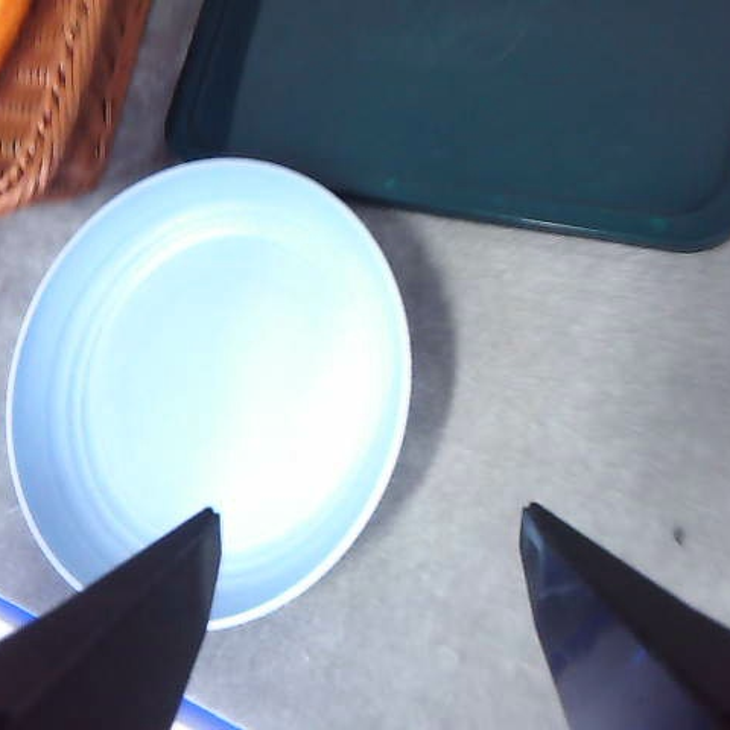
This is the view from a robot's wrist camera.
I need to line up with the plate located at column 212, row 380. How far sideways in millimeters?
72 mm to the left
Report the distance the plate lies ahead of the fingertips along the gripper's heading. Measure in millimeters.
~185 mm
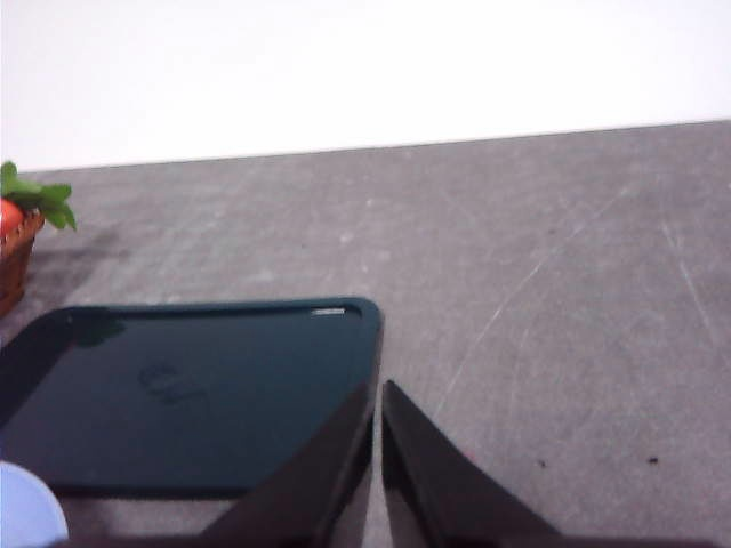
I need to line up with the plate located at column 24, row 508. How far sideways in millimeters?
170 mm to the left
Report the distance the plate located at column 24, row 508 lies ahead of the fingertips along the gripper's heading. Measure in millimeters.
~86 mm
